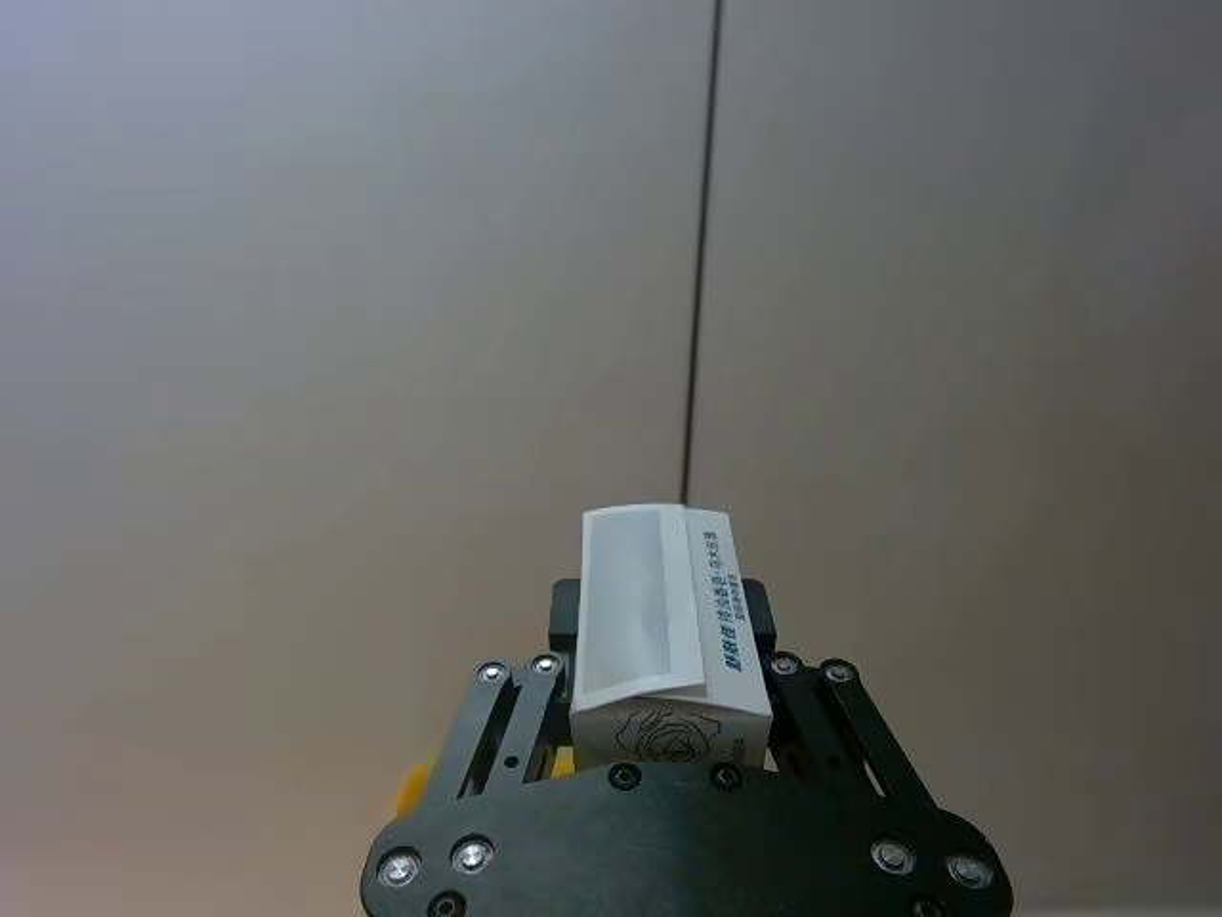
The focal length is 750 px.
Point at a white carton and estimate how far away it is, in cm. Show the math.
Position in the image: (669, 679)
Opposite edges: (579, 635), (753, 635)
Span in the image = 753 - 579 = 174 px
Actual span ≈ 3.3 cm
Depth = focal length * actual span / span in the image = 750 * 3.3 / 174 = 14.2 cm
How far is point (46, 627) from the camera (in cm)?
39.0
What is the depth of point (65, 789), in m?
0.403
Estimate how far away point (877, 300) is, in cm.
42.7
